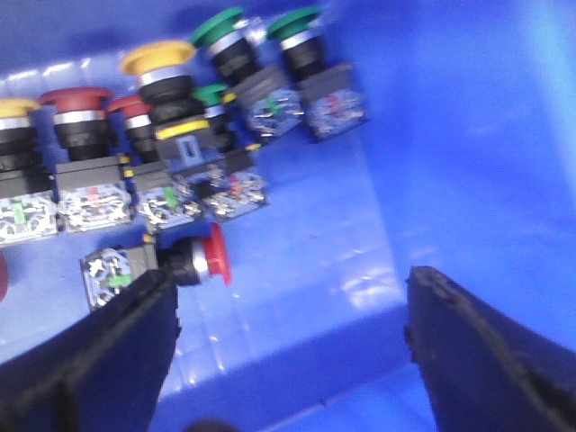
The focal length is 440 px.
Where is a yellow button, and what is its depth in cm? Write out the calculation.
Pixel: (148, 58)
Opposite edges: (120, 65), (192, 46)
Apparent size = √((192 - 120)² + (65 - 46)²) = 74 px
Actual size ≈ 3.6 cm
Distance = focal length · actual size / apparent size = 440 · 3.6 / 74 = 21.4 cm
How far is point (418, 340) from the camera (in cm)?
11.1
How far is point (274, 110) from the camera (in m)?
0.25
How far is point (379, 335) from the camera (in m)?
0.32
